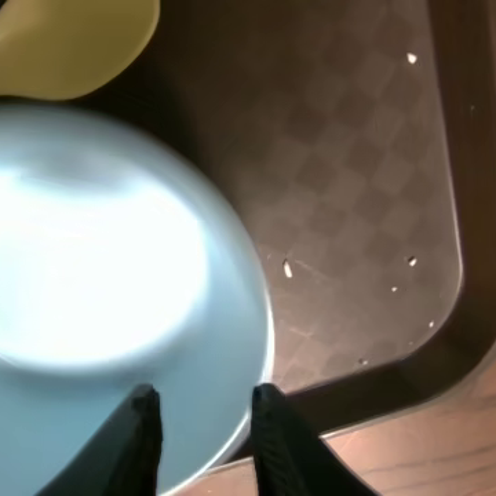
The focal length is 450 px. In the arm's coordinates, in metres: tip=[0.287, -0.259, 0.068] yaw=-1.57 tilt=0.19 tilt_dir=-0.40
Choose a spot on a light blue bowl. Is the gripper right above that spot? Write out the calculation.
Light blue bowl: at (29, 277)
Going straight down, the gripper lands at: (184, 302)
Offset right in the picture ~ -0.051 m
Offset up in the picture ~ 0.008 m
Picture right, in the arm's axes = (cos(yaw), sin(yaw)) = (cos(-1.57), sin(-1.57)) = (0.001, -1.000)
Picture up, in the arm's axes = (-sin(yaw), cos(yaw)) = (1.000, 0.001)
Move = offset right * picture right + offset up * picture up = -0.051 * (0.001, -1.000) + 0.008 * (1.000, 0.001) = (0.008, 0.051) m
Goal = tip + move = (0.287, -0.259) + (0.008, 0.051) = (0.295, -0.208) m
Distance to move = sqrt(0.008**2 + 0.051**2) = 0.052 m
Lined up (within 0.02 m)? 0.052 >= 0.02, so no
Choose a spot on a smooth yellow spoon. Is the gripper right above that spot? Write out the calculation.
Smooth yellow spoon: at (57, 46)
Going straight down, the gripper lands at: (184, 302)
Offset right in the picture ~ -0.037 m
Offset up in the picture ~ 0.080 m
Picture right, in the arm's axes = (cos(yaw), sin(yaw)) = (cos(-1.57), sin(-1.57)) = (0.001, -1.000)
Picture up, in the arm's axes = (-sin(yaw), cos(yaw)) = (1.000, 0.001)
Move = offset right * picture right + offset up * picture up = -0.037 * (0.001, -1.000) + 0.080 * (1.000, 0.001) = (0.080, 0.037) m
Goal = tip + move = (0.287, -0.259) + (0.080, 0.037) = (0.367, -0.222) m
Distance to move = sqrt(0.080**2 + 0.037**2) = 0.088 m
Lined up (within 0.02 m)? 0.088 >= 0.02, so no
